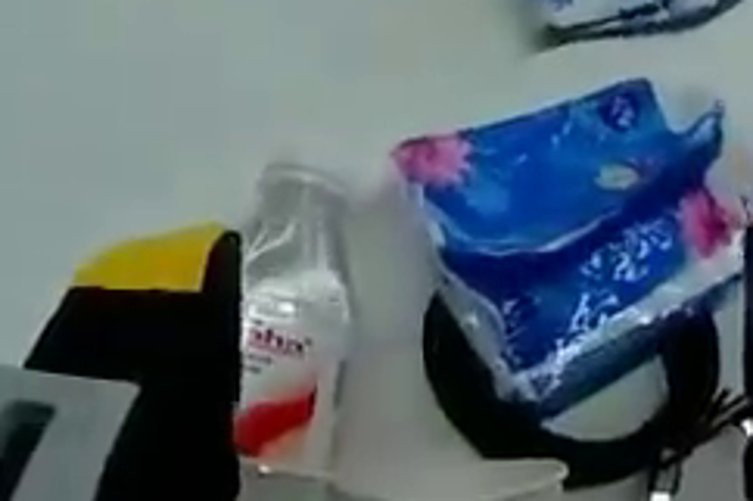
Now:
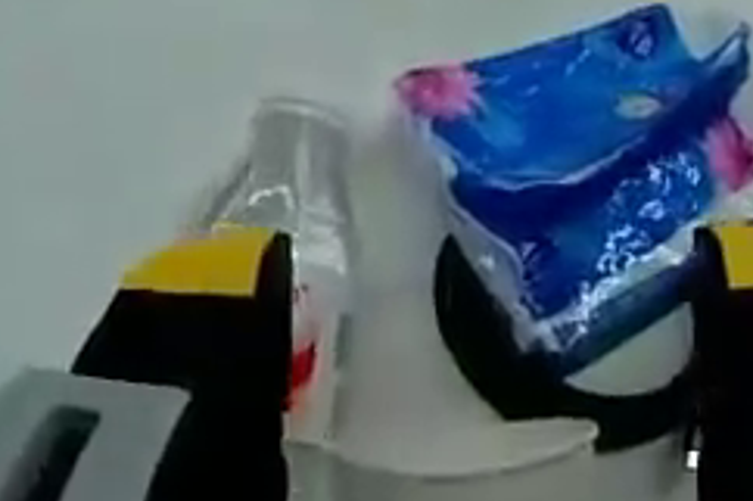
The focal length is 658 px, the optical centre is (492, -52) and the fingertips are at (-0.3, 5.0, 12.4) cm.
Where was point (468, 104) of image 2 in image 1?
[458, 172]
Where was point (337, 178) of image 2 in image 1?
[336, 240]
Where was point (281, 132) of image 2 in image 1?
[285, 196]
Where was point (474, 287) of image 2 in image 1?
[459, 343]
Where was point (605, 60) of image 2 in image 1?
[587, 132]
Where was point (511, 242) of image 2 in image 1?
[494, 300]
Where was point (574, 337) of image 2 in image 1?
[549, 388]
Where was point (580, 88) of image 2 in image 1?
[564, 159]
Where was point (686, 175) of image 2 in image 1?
[659, 241]
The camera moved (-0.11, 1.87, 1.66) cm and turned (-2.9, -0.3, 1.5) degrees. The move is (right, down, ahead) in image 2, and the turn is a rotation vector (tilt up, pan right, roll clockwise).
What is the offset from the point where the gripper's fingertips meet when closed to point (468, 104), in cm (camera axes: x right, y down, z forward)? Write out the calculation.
Same point in image 1: (458, 172)
Lens distortion: too large to triangulate
Depth by eye: about 22.9 cm
Right of the camera = (x - centre x) * depth / focal length = (468 - 492) * 22.9 / 658 = -0.8 cm
Down from the camera = (y - centre y) * depth / focal length = (104 - (-52)) * 22.9 / 658 = 5.4 cm
Offset = (right, down, depth) - fingertips = (-0.8, 5.4, 22.9) - (-0.3, 5.0, 12.4) = (-0.5, 0.4, 10.5) cm
Between the fingers? no
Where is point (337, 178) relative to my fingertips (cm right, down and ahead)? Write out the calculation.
Same point in image 1: (336, 240)
Lens distortion: too large to triangulate
Depth by eye: about 18.1 cm
Right of the camera: about -4.5 cm
Down from the camera: about 6.8 cm
Offset = (right, down, depth) - fingertips = (-4.5, 6.8, 18.1) - (-0.3, 5.0, 12.4) = (-4.2, 1.8, 5.7) cm
Between the fingers? no
